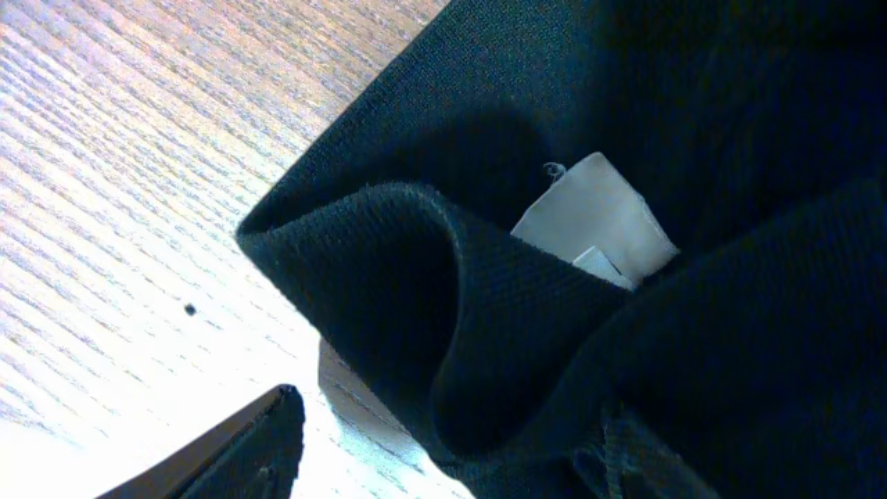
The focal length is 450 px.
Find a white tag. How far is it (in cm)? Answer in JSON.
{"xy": [589, 221], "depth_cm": 9.1}
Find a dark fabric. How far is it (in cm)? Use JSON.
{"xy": [722, 92], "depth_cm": 8.2}
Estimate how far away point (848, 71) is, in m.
0.08
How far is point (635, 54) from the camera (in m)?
0.08
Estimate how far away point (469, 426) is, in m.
0.09
